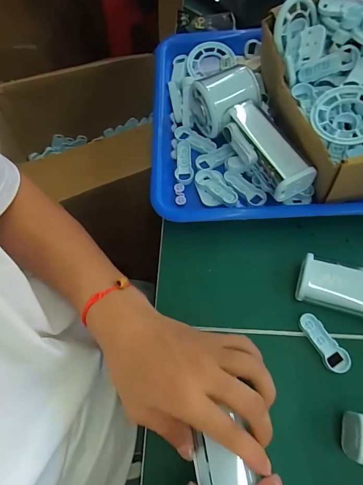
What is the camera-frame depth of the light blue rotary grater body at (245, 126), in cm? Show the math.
Edges: (210, 75), (290, 200)
Physical size across the view ≈ 14.6 cm
Size in pixels = √((290 - 210)² + (200 - 75)²) = 148 px
Focal length ≈ 310 px
Distance from the camera = focal length × physical size / size in pixels = 310 × 14.6 / 148 = 30.6 cm
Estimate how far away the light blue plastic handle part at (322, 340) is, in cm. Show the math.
Edges: (300, 316), (348, 371)
Physical size across the view ≈ 6.1 cm
Size in pixels = √((348 - 300)² + (371 - 316)²) = 73 px
Distance from the camera = focal length × physical size / size in pixels = 310 × 6.1 / 73 = 25.9 cm
